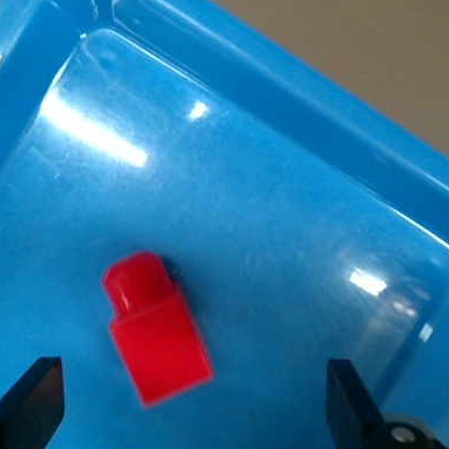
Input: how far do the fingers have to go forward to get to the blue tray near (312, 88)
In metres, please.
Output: 0.027
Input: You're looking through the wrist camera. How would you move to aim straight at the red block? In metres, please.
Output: 0.017 to the left; 0.014 up
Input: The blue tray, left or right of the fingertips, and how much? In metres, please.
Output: 0.047 to the right
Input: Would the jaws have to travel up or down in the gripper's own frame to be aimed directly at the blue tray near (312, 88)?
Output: up
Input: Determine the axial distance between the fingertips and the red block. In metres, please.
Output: 0.019
